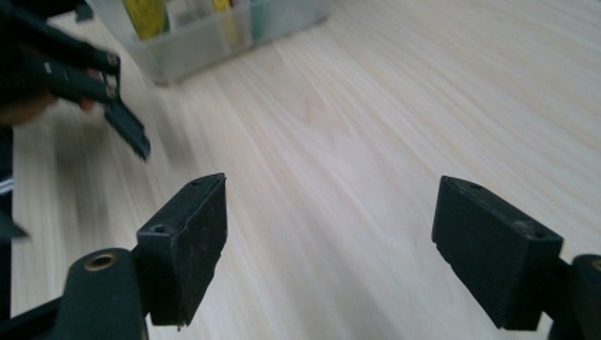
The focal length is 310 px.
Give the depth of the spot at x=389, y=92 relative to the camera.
Its depth is about 11.0 in.

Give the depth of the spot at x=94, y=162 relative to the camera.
Its depth is about 10.2 in.

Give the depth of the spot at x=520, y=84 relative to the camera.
Its depth is about 10.8 in.

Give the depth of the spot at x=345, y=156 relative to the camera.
Its depth is about 9.5 in.

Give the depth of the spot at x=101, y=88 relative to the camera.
Its depth is about 7.7 in.

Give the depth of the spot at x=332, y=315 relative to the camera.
Its depth is about 7.0 in.

